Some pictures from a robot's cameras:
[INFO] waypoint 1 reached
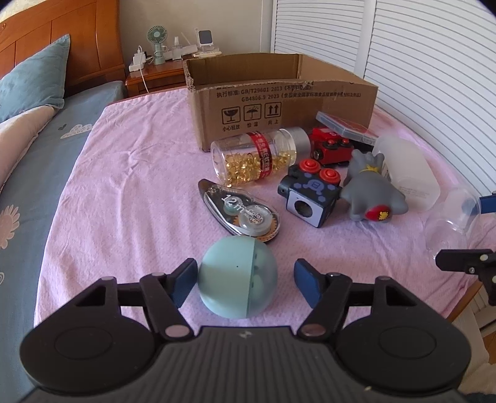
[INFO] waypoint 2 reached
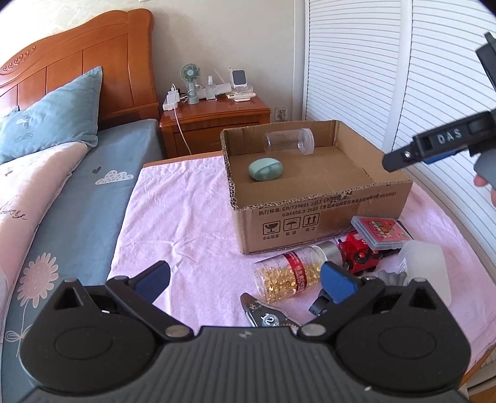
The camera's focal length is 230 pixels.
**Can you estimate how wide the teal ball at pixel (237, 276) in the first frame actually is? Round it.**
0.05 m

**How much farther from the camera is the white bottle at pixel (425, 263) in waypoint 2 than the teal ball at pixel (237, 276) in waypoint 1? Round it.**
0.08 m

